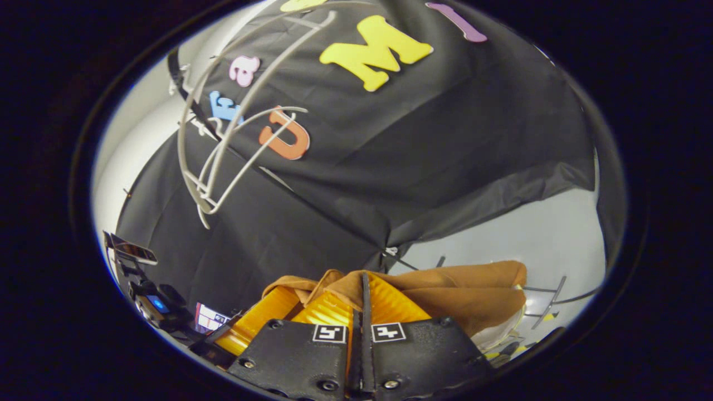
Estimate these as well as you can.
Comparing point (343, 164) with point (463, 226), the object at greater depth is point (463, 226).
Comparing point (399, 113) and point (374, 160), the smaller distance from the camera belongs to point (399, 113).
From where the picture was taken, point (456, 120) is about 55.0 cm away.
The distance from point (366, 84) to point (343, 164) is 43.2 cm.
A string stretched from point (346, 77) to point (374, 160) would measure 43.5 cm.
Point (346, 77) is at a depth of 49.3 cm.
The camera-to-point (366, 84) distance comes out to 50.7 cm.
